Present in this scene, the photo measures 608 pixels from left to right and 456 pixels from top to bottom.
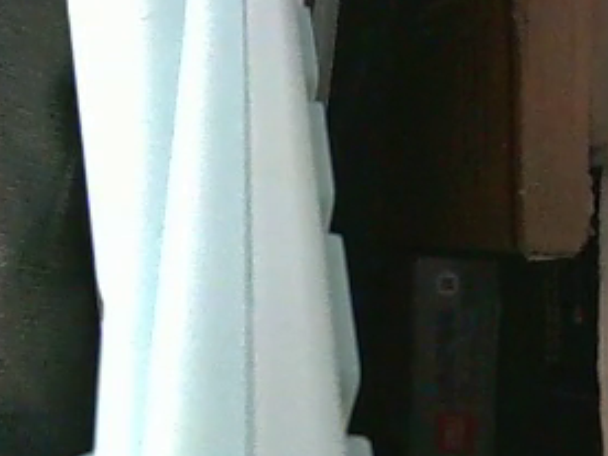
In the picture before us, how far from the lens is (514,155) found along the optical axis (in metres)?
0.272

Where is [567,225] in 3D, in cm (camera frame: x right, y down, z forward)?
(7.9, 0.0, 27.4)

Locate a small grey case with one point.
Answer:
[457,362]

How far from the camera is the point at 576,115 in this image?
0.892 feet

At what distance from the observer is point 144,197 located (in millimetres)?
73

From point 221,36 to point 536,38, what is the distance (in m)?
0.213

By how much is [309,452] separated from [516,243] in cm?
23.0

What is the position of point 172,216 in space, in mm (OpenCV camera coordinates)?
(-10, -1, 66)

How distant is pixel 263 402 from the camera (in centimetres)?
5.6

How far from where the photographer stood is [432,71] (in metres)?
0.298

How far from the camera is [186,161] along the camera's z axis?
0.222 feet

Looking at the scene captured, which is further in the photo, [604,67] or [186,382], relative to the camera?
[604,67]

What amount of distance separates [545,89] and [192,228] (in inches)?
8.85

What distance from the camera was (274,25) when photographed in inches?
2.97

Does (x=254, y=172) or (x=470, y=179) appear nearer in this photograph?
(x=254, y=172)

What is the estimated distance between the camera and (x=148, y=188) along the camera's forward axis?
73mm

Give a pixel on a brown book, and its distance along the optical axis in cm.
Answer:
[507, 98], 27.1 cm

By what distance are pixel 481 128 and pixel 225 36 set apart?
8.53 inches
